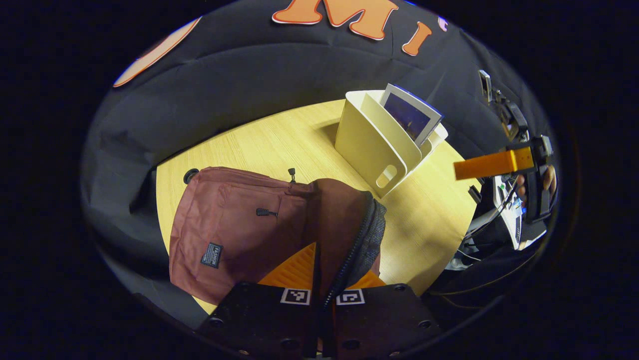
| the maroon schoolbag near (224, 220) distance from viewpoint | 9.2 inches |
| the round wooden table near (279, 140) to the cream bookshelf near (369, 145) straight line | 10.5 inches |
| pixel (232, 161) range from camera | 15.7 inches |
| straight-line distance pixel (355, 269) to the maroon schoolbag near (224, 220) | 9.2 inches |
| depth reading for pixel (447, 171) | 19.7 inches |
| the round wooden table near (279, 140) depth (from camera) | 18.0 inches |
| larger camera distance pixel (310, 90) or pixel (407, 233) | pixel (310, 90) |
